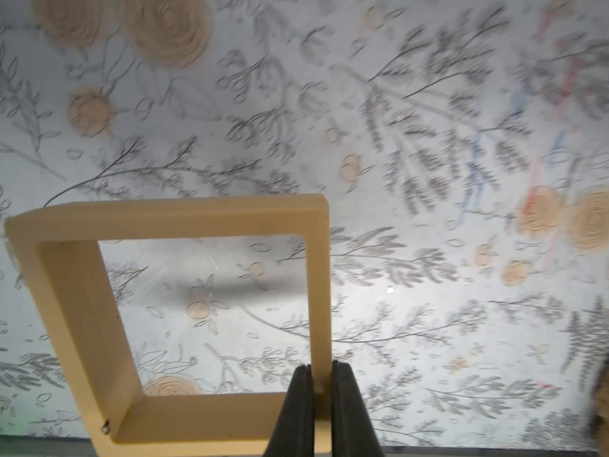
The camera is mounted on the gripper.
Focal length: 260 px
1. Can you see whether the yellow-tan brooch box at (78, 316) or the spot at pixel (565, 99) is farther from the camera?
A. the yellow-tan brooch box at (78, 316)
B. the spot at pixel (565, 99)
B. the spot at pixel (565, 99)
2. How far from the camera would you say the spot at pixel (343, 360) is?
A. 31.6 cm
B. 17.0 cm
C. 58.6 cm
B. 17.0 cm
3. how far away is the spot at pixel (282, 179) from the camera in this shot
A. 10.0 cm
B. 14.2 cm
B. 14.2 cm
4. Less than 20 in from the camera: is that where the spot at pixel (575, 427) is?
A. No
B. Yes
B. Yes
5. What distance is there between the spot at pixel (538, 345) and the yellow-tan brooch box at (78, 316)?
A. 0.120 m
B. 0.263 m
B. 0.263 m
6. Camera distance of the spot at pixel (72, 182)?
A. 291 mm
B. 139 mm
B. 139 mm
